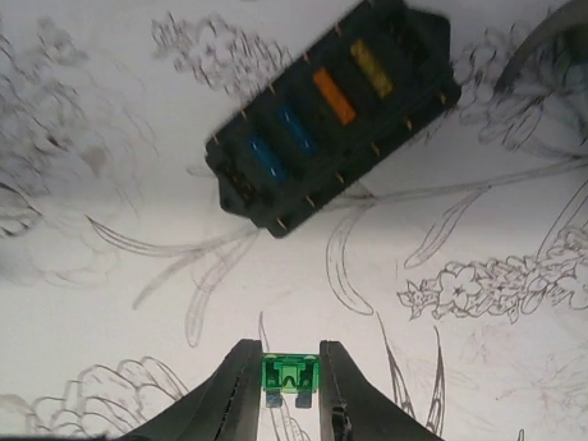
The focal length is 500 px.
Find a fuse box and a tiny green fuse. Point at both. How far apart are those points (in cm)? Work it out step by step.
Fuse box: at (372, 82), depth ≈ 17.0 cm
Tiny green fuse: at (289, 373), depth ≈ 15.2 cm
Difference across the image ≈ 10.0 cm
Depth difference = 17.0 - 15.2 = 1.8 cm
Straight-line distance = √(difference across the image² + depth difference²) = √(10.0² + 1.8²) = 10.2 cm
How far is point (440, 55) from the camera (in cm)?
16.8
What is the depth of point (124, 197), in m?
0.232
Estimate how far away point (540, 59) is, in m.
0.189
